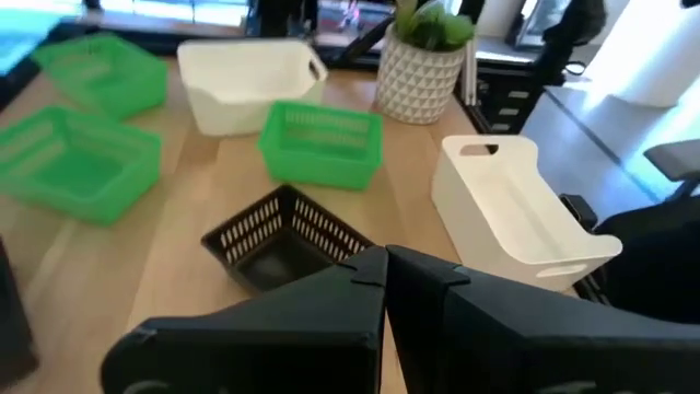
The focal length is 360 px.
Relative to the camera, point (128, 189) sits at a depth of 39 cm.
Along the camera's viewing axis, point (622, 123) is 288 cm out.
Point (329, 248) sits 39 cm from the camera.
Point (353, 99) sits 65 cm from the camera.
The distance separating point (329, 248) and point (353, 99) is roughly 35 cm.
